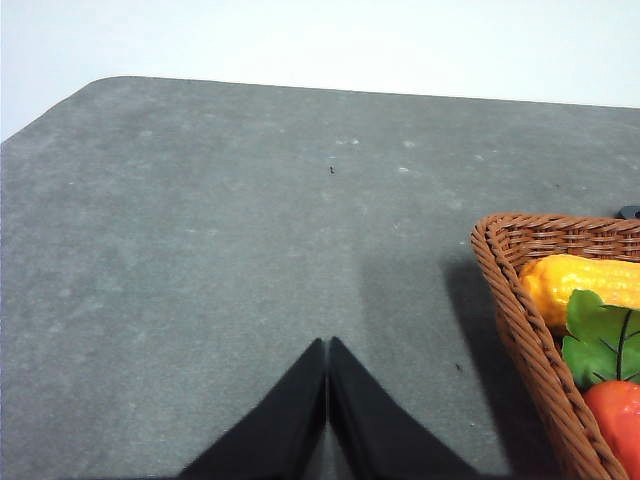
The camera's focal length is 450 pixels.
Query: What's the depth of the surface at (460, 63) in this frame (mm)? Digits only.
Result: 709
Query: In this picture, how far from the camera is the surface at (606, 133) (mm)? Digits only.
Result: 644
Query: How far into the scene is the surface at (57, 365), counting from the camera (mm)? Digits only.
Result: 255
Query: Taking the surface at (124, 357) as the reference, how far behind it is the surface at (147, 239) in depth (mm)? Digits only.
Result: 95
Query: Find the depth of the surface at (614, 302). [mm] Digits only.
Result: 249
